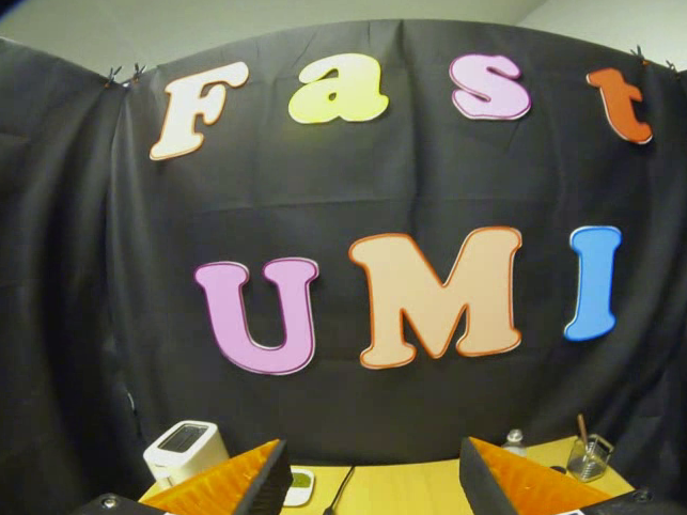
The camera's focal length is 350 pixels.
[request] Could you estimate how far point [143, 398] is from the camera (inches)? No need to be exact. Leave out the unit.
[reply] 30
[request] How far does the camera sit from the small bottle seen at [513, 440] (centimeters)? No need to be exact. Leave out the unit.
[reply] 69
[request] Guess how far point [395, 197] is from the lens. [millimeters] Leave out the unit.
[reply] 737
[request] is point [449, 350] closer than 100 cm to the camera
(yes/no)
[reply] Yes
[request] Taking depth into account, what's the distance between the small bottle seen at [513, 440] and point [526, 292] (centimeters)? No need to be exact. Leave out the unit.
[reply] 45
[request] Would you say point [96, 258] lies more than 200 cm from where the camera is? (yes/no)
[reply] No
